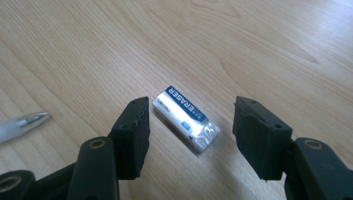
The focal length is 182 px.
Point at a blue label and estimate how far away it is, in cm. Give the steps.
Location: (188, 107)
Endpoints: (166, 88), (202, 120)
Apparent size = √((202 − 166)² + (120 − 88)²) = 48 px
Actual size ≈ 3.0 cm
Depth = focal length × actual size / apparent size = 182 × 3.0 / 48 = 11.4 cm
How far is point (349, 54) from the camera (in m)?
0.143
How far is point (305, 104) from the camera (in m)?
0.126
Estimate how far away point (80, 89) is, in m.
0.129
